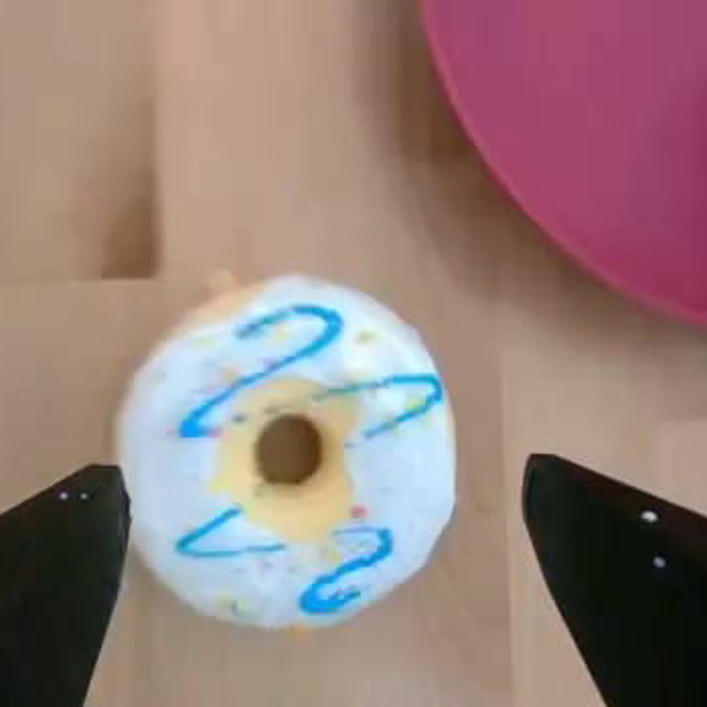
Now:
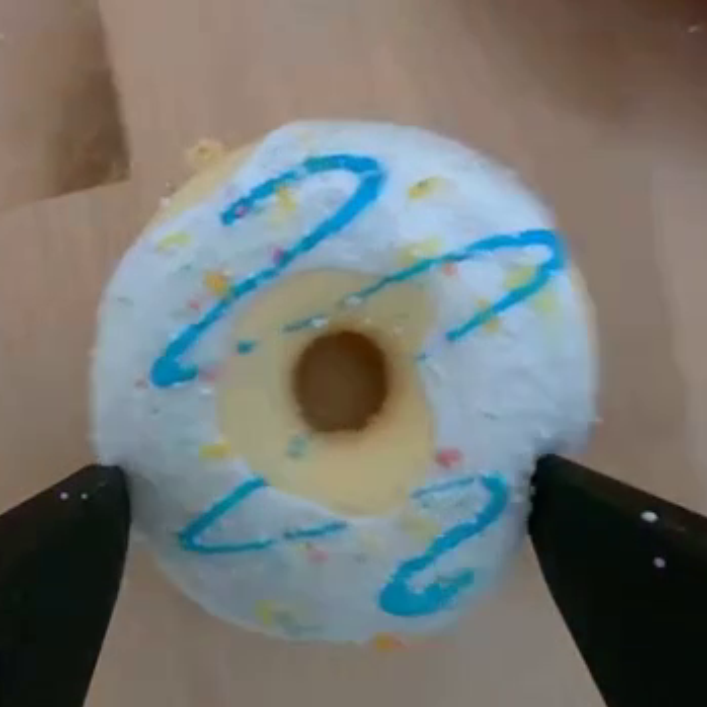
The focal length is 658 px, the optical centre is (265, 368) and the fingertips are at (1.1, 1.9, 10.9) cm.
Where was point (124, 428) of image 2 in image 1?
[150, 463]
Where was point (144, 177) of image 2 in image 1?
[169, 282]
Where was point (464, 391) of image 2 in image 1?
[372, 471]
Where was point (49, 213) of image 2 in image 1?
[90, 291]
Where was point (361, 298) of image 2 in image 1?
[316, 400]
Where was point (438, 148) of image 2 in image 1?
[376, 313]
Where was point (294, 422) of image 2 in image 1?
[257, 473]
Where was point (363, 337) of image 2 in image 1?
[310, 424]
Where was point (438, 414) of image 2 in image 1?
[354, 483]
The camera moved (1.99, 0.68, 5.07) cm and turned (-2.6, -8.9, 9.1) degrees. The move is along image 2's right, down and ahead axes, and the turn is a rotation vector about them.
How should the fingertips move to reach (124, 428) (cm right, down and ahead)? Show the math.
Match in image 1: (150, 463)
Lens distortion: small
Without the rotation = (150, 463) rotated by (2.6, 8.9, -9.1) degrees = (267, 440)
Disparity in x = 267 - 124 = 143 px
Pixels from centre = 267 - 265 = 2 px
Depth = (focal length * move right - pixels from centre * move ahead) / disparity = (658 * 1.99 - 2 * 5.07) / 143 = (1309.42 - 10.14) / 143 = 1299.28 / 143 = 9.1 cm
Right of the camera = (x - centre x) * depth / focal length = (124 - 265) * 9.1 / 658 = -1.9 cm
Down from the camera = (y - centre y) * depth / focal length = (428 - 368) * 9.1 / 658 = 0.8 cm
From the fingertips = (right, down, depth) - fingertips = (-1.9, 0.8, 9.1) - (1.1, 1.9, 10.9) = (-3.0, -1.1, -1.8) cm
Would the fingertips close on that exact spot? maybe
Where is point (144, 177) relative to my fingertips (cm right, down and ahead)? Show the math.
Match in image 1: (169, 282)
Lens distortion: small
Without the rotation = (169, 282) rotated by (2.6, 8.9, -9.1) degrees = (257, 261)
Disparity in x = 257 - 144 = 113 px
Pixels from centre = 257 - 265 = -8 px
Depth = (focal length * move right - pixels from centre * move ahead) / disparity = (658 * 1.99 - (-8) * 5.07) / 113 = (1309.42 - (-40.56)) / 113 = 1349.98 / 113 = 11.9 cm
Right of the camera = (x - centre x) * depth / focal length = (144 - 265) * 11.9 / 658 = -2.2 cm
Down from the camera = (y - centre y) * depth / focal length = (177 - 368) * 11.9 / 658 = -3.5 cm
From the fingertips = (right, down, depth) - fingertips = (-2.2, -3.5, 11.9) - (1.1, 1.9, 10.9) = (-3.3, -5.4, 1.0) cm
Would the fingertips close on that exact spot? no
